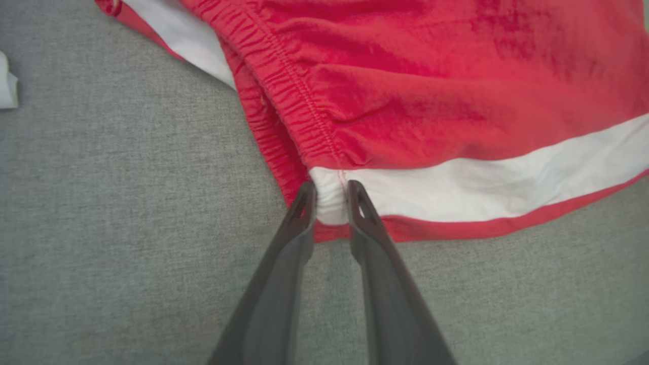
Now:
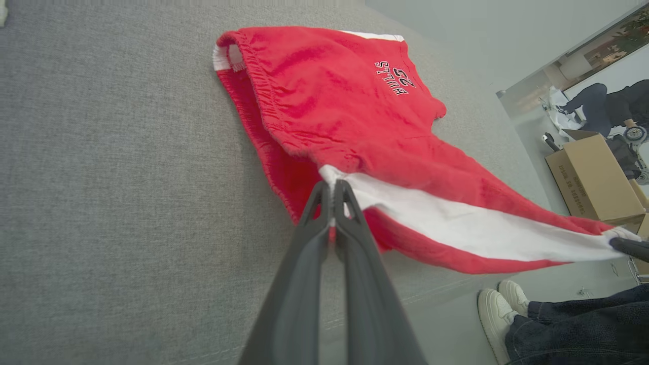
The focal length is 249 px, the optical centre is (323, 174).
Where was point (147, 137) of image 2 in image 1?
[214, 226]
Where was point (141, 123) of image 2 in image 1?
[201, 205]
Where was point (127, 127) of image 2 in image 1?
[184, 217]
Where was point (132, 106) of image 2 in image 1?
[185, 181]
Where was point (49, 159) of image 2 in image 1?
[103, 288]
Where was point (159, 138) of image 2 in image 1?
[229, 223]
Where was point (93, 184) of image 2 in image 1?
[161, 312]
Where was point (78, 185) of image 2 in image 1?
[144, 316]
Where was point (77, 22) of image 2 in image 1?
[96, 68]
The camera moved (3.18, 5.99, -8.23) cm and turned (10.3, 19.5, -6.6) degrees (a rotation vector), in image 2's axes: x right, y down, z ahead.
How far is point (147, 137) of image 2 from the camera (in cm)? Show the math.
Same point in image 1: (214, 226)
Lens distortion: small
Corrected for the turn = (214, 226) rotated by (-10.3, -19.5, 6.6) degrees = (66, 273)
Disparity in y = 273 - 137 = 136 px
Pixels from centre = 273 - 174 = 99 px
Depth = (focal length * move down - pixels from centre * move ahead) / disparity = (249 * 5.99 - 99 * (-8.23)) / 136 = (1491.51 - (-814.77)) / 136 = 2306.28 / 136 = 17.0 cm
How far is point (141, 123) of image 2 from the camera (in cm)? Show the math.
Same point in image 1: (201, 205)
Lens distortion: small
Corrected for the turn = (201, 205) rotated by (-10.3, -19.5, 6.6) degrees = (52, 243)
Disparity in y = 243 - 123 = 120 px
Pixels from centre = 243 - 174 = 69 px
Depth = (focal length * move down - pixels from centre * move ahead) / disparity = (249 * 5.99 - 69 * (-8.23)) / 120 = (1491.51 - (-567.87)) / 120 = 2059.38 / 120 = 17.2 cm
